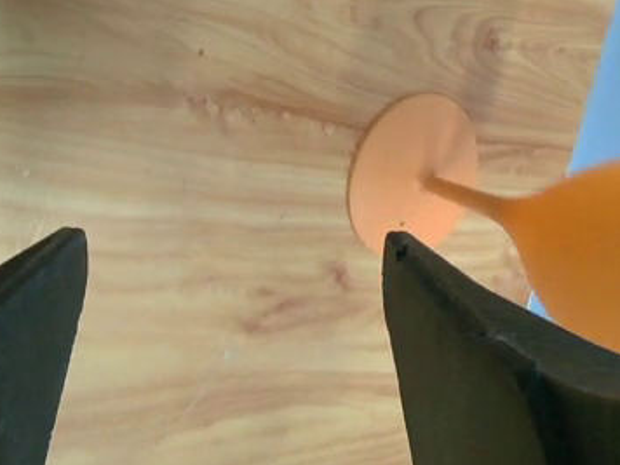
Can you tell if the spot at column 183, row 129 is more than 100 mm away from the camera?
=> yes
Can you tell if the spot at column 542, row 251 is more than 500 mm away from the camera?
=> no
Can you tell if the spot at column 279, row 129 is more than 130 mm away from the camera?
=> yes
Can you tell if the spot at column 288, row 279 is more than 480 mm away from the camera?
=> no
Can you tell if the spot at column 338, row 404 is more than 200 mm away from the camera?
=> yes
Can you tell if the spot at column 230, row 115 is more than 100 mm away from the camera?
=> yes
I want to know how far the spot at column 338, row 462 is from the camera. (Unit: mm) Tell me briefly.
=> Depth: 332 mm.
